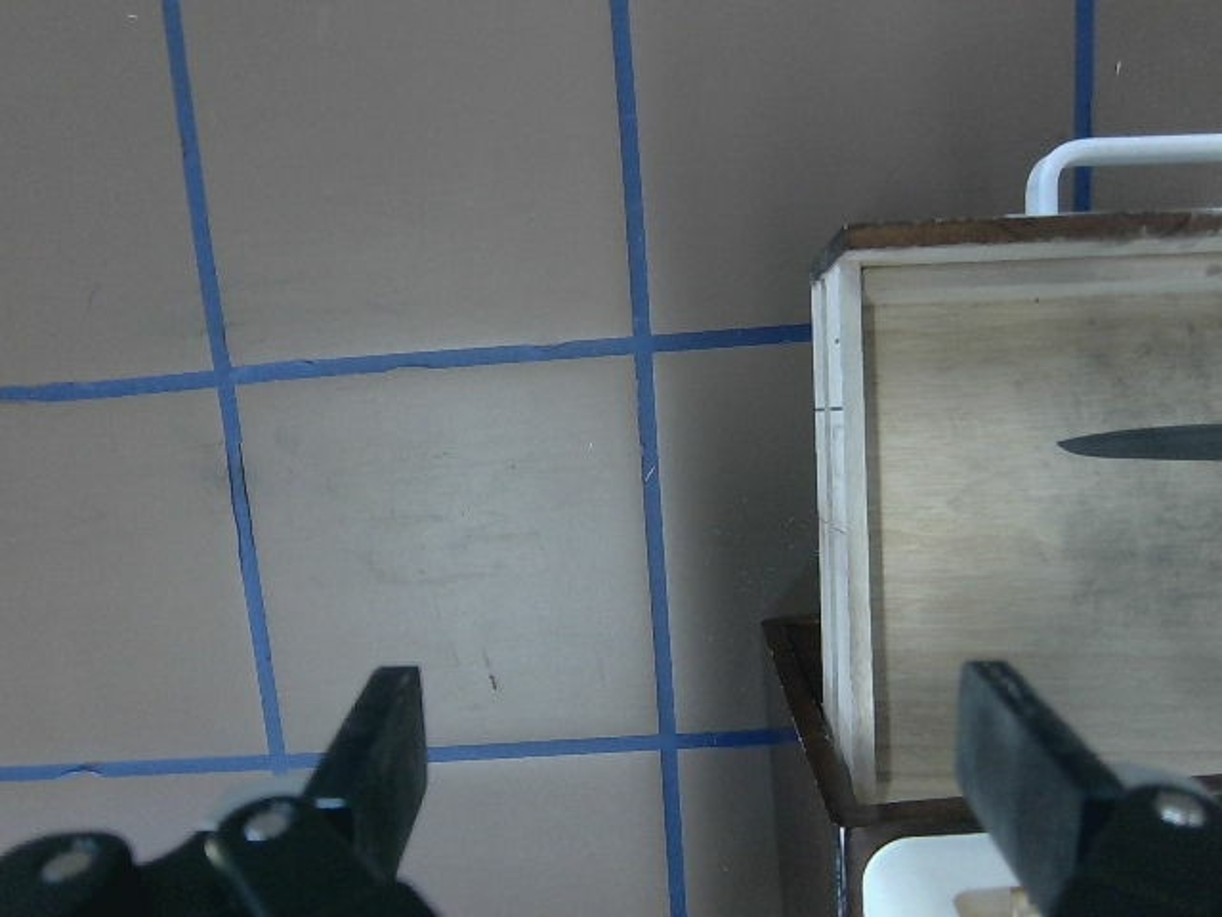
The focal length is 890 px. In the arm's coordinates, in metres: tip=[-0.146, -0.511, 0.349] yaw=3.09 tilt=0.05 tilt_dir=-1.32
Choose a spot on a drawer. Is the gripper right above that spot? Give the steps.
Drawer: pixel (841, 535)
Going straight down, the gripper lands at: (671, 428)
Gap right in the picture ≈ 0.066 m
Gap up in the picture ≈ -0.025 m
Picture right, in the arm's axes = (cos(yaw), sin(yaw)) = (cos(3.09), sin(3.09)) = (-0.999, 0.052)
Picture up, in the arm's axes = (-sin(yaw), cos(yaw)) = (-0.052, -0.999)
Move = gap right × picture right + gap up × picture up = 0.066 × (-0.999, 0.052) + (-0.025) × (-0.052, -0.999) = (-0.065, 0.028) m
Target = tip + move = (-0.146, -0.511) + (-0.065, 0.028) = (-0.211, -0.483) m
Length of the move = √((-0.065)² + 0.028²) = 0.071 m
Lined up (within 0.02 m)? 0.071 ≥ 0.02, so no
